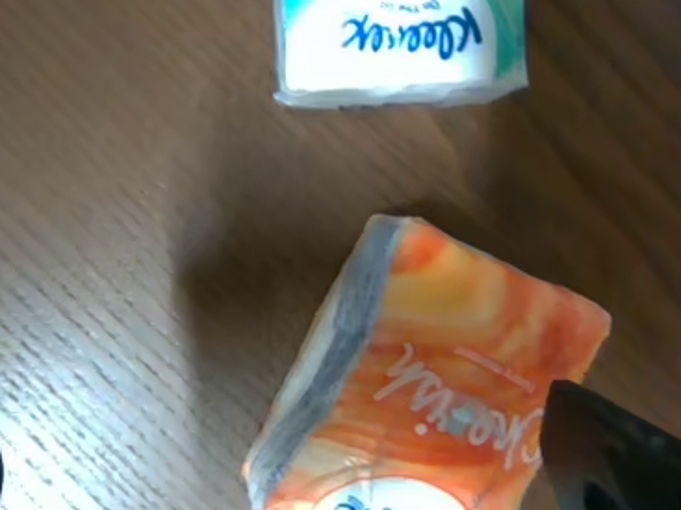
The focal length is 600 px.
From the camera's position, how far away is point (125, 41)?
14.4 centimetres

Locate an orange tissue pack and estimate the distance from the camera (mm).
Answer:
(435, 390), 124 mm

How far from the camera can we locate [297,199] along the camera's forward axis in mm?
152

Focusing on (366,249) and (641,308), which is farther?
(641,308)

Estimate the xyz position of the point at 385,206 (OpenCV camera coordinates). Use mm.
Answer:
(11, -12, 155)

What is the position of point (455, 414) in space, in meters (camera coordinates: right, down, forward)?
(0.022, 0.032, 0.125)

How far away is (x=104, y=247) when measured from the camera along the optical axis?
0.145 metres

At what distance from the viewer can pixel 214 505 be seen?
152 millimetres

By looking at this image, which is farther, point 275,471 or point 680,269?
point 680,269

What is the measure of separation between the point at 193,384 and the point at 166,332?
0.049 feet

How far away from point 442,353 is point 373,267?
0.89 inches

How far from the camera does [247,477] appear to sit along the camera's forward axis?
0.462 feet

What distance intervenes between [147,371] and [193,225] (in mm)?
39

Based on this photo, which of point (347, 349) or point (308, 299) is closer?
point (347, 349)

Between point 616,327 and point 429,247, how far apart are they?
0.067 metres

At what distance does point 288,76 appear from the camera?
125 mm

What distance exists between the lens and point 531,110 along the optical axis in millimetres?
160

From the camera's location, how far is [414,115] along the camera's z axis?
0.511 ft
